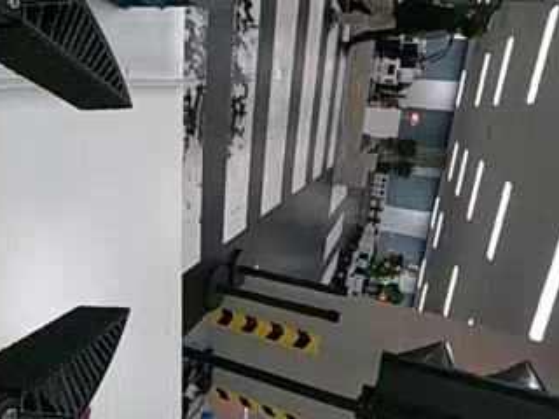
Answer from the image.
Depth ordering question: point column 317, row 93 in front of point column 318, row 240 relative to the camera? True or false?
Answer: True
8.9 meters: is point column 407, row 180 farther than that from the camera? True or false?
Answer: True
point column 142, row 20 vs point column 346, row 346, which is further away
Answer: Point column 346, row 346.
